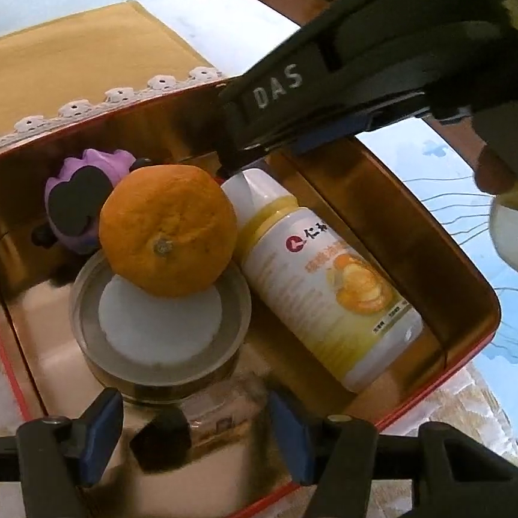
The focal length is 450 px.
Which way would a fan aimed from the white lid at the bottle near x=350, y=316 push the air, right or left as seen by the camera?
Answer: Right.
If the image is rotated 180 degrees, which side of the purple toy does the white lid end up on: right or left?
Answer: Left.
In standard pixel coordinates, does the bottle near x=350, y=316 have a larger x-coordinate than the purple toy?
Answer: Yes.
